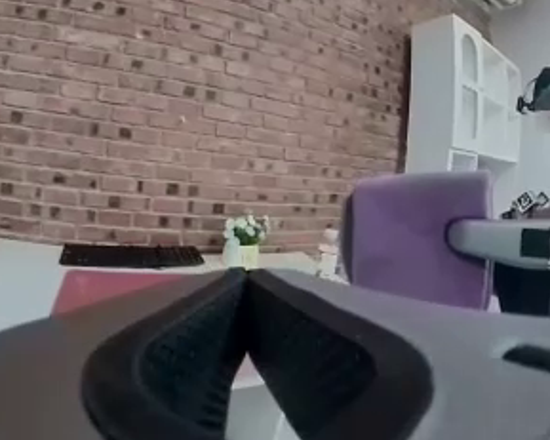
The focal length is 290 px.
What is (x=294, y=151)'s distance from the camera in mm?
1166

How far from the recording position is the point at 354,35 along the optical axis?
3.851 ft

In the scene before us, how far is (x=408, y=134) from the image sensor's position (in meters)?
1.413

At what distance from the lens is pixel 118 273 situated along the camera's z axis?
77.9 centimetres

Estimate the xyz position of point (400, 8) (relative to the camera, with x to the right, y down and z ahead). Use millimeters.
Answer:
(765, -1150, 1288)

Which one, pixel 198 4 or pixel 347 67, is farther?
pixel 347 67

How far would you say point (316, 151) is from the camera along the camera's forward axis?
48.20 inches

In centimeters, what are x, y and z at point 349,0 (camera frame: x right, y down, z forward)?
(39.5, -103.2, 111.1)

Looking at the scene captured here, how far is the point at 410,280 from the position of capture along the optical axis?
24.3cm

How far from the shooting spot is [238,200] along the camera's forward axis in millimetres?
1105

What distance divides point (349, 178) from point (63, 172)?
118.1 centimetres

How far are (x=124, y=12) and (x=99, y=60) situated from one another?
0.190m

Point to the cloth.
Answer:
(113, 288)

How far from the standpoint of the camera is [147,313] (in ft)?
0.263

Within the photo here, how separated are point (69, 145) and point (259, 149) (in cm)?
68.4

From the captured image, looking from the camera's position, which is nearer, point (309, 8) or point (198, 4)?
point (198, 4)

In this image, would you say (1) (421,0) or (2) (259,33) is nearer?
(2) (259,33)

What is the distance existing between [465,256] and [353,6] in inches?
55.70
